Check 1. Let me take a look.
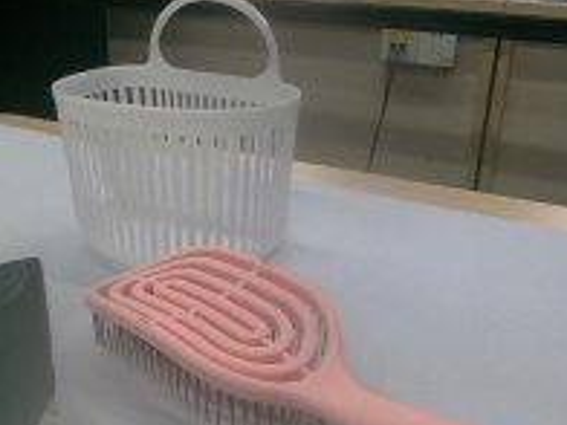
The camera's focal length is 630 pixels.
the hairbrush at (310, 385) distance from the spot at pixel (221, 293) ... 2.6 inches.
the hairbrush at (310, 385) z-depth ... 8.7 inches.
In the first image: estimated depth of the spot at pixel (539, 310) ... 12.4 inches.
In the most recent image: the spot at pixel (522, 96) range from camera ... 56.3 inches.
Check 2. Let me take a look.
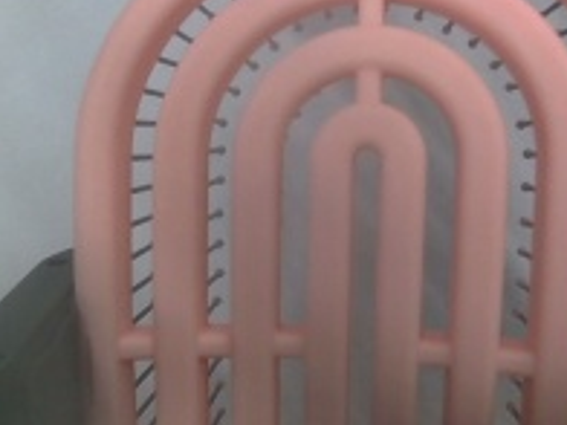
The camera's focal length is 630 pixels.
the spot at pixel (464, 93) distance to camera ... 2.8 inches.
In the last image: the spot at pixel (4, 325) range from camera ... 2.9 inches.
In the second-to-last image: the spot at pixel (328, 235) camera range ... 15.5 inches.
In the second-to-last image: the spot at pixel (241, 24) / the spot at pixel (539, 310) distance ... 57.8 inches.
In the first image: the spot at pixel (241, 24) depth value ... 65.3 inches.
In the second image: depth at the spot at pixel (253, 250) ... 3.0 inches.
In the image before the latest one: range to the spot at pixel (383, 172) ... 64.2 inches.
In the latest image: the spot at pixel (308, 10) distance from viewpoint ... 2.9 inches.
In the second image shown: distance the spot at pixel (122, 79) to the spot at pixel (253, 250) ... 1.1 inches.
